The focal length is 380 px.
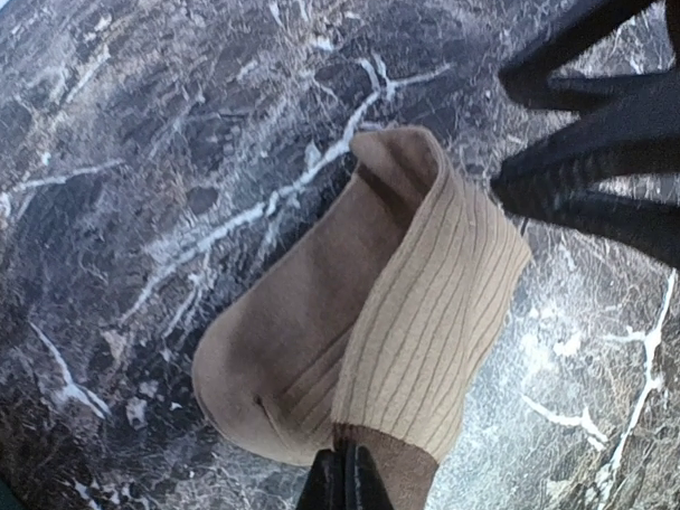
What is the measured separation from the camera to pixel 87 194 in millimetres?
181

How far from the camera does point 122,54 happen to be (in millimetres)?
199

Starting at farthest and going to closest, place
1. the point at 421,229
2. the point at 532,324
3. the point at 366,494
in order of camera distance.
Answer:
the point at 532,324 > the point at 421,229 > the point at 366,494

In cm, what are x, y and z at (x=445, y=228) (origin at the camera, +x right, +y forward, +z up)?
(3.9, 13.7, 1.0)

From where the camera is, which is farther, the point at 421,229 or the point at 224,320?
the point at 224,320

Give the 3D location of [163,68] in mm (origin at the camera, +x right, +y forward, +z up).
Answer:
(-106, 196, 113)

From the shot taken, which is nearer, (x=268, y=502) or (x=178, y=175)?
(x=268, y=502)

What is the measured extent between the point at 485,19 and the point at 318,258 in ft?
0.645

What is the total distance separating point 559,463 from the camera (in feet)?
0.532

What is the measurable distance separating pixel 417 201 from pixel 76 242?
0.179 meters

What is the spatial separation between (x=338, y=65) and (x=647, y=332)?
0.792 ft

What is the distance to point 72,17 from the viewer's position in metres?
0.207

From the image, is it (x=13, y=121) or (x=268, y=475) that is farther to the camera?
(x=13, y=121)

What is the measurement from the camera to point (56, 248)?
17.4 cm

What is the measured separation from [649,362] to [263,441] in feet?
0.727

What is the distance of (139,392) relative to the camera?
0.535ft

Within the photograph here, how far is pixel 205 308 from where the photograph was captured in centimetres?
17.2

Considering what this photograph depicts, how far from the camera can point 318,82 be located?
197 millimetres

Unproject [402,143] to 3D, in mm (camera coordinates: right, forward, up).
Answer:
(29, 174, 52)

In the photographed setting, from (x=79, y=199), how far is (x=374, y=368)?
0.184 metres

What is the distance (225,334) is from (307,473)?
7.6 centimetres

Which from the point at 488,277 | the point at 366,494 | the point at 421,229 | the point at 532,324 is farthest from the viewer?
the point at 532,324

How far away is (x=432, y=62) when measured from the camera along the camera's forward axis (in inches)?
7.96
